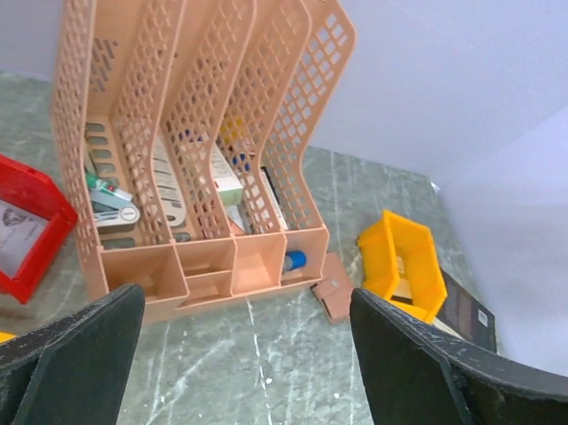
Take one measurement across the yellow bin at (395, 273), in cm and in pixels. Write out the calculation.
True span ≈ 16.6 cm
Edges: (360, 237), (444, 285)
Apparent span = sqrt((444 - 360)^2 + (285 - 237)^2) = 97 px
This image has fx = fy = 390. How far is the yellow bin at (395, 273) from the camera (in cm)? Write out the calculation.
Distance = focal length * true span / apparent span = 390 * 16.6 / 97 = 66.7 cm
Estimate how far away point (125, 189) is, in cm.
53.3
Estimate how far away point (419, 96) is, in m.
0.731
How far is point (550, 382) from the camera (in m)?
0.070
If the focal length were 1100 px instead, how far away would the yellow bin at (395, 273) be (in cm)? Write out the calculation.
Distance = focal length * true span / apparent span = 1100 * 16.6 / 97 = 188.2 cm
